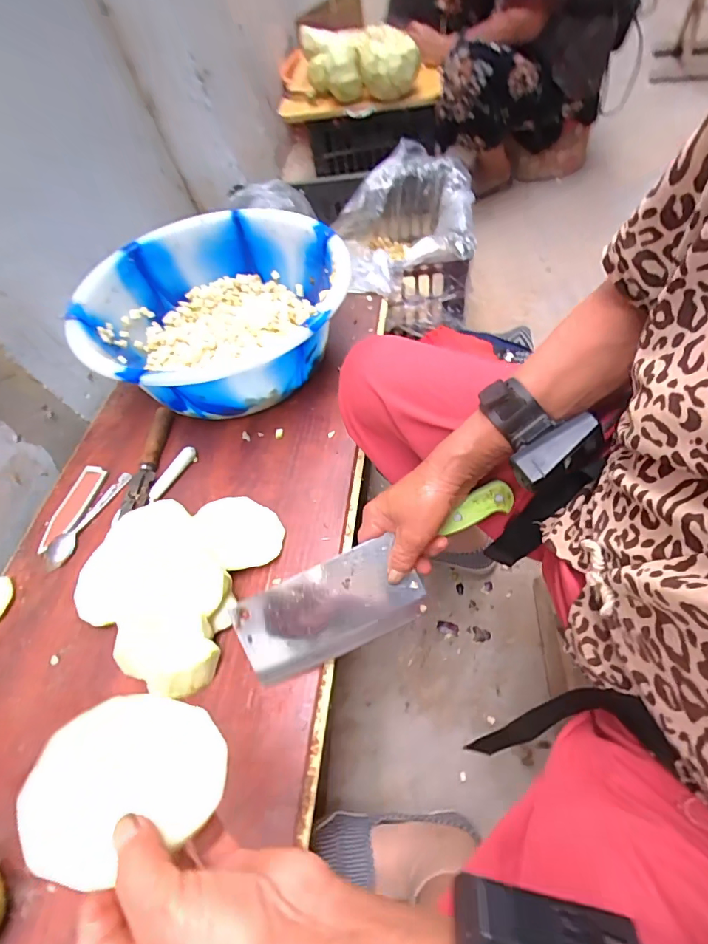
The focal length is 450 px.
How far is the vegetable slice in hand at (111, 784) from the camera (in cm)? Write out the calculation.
Edge pixels: (18, 794), (223, 794)
Physical size ≈ 11.2 cm
Size in the image = 223 - 18 = 205 px
Distance from the camera = focal length × physical size / size in the image = 450 × 11.2 / 205 = 24.6 cm
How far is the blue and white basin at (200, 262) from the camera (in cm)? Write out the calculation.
Edge pixels: (66, 310), (337, 310)
Physical size ≈ 38.6 cm
Size in the image = 337 - 66 = 271 px
Distance from the camera = focal length × physical size / size in the image = 450 × 38.6 / 271 = 64.1 cm
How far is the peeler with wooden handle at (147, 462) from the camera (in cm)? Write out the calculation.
Edge pixels: (164, 406), (123, 515)
Physical size ≈ 15.0 cm
Size in the image = √((164 - 123)² + (515 - 406)²) = 116 px
Distance from the camera = focal length × physical size / size in the image = 450 × 15.0 / 116 = 58.2 cm
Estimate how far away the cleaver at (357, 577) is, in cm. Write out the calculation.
Edge pixels: (235, 633), (514, 500)
Physical size ≈ 29.4 cm
Size in the image = √((514 - 235)² + (633 - 500)²) = 309 px
Distance from the camera = focal length × physical size / size in the image = 450 × 29.4 / 309 = 42.8 cm
